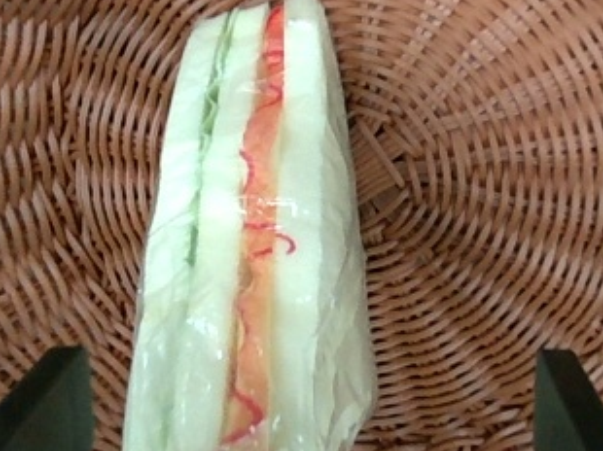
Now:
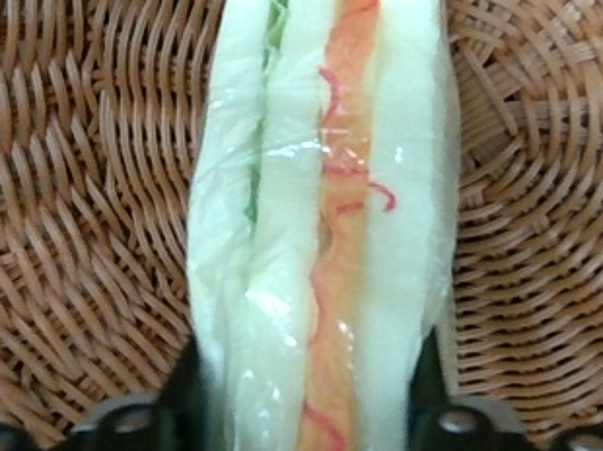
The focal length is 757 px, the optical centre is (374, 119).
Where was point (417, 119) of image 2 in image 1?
[305, 186]
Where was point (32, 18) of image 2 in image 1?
[20, 105]
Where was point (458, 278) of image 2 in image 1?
[368, 301]
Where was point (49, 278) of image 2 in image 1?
[37, 313]
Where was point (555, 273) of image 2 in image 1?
[442, 294]
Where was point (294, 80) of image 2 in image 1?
[221, 159]
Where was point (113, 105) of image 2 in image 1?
[87, 171]
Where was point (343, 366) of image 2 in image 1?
[248, 364]
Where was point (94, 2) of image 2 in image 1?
[69, 89]
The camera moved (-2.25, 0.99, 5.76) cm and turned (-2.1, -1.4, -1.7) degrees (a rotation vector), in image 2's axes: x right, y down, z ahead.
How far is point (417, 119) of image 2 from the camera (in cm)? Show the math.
In image 1: (305, 186)
Lens distortion: small
With the camera's turn undone = (305, 186) rotated by (2.1, 1.4, 1.7) degrees = (322, 156)
Parallax in x = 322 - 417 = -95 px
Pixels from centre = 322 - 374 = -52 px
Depth = (focal length × move right - pixels from centre × move ahead) / parallax = (757 × (-2.25) - (-52) × 5.76) / (-95) = (-1703.25 - (-299.52)) / (-95) = -1403.73 / (-95) = 14.8 cm
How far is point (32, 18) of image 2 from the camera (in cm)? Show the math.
In image 1: (20, 105)
Lens distortion: small
With the camera's turn undone = (20, 105) rotated by (2.1, 1.4, 1.7) degrees = (43, 67)
Parallax in y = 67 - 18 = 49 px
Pixels from centre = 67 - 119 = -52 px
Depth = (focal length × move down - pixels from centre × move ahead) / parallax = (757 × 0.99 - (-52) × 5.76) / 49 = (749.43 - (-299.52)) / 49 = 1048.95 / 49 = 21.4 cm
